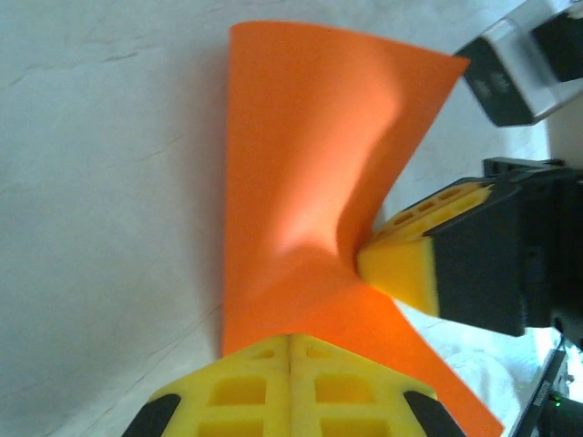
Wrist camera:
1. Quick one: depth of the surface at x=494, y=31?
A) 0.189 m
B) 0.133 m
B
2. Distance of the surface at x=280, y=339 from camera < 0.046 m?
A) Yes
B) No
B
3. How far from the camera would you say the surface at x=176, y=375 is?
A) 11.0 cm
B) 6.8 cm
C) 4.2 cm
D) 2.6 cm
A
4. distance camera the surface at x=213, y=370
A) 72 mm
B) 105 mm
A
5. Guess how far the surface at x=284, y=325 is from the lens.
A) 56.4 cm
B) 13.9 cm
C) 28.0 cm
B
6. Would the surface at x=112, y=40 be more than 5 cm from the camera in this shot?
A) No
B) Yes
B
